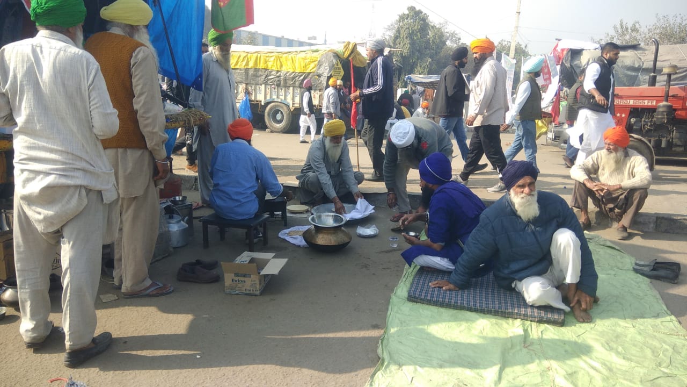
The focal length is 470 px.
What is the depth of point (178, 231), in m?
4.68
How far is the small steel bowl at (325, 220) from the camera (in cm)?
490.2
